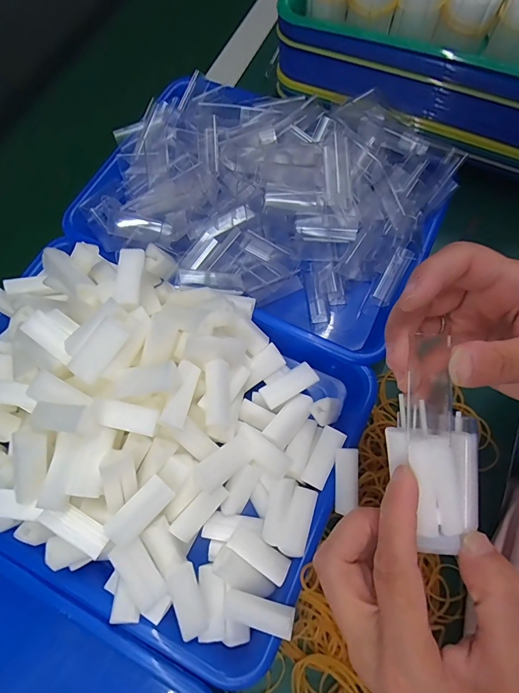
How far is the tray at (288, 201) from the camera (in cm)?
37.2
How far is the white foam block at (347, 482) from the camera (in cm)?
28.0
